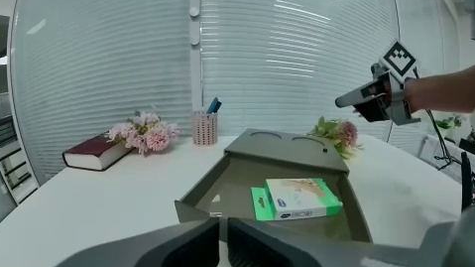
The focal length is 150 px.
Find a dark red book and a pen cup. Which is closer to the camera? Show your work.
Dark red book: pixel (97, 153), depth ~ 26.9 cm
Pen cup: pixel (203, 123), depth ~ 41.4 cm
Compare the depths: 26.9 < 41.4
Closer: dark red book
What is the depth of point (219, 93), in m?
0.51
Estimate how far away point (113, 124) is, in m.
0.49
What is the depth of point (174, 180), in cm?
27.6
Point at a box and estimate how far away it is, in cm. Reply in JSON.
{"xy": [285, 199], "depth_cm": 19.3}
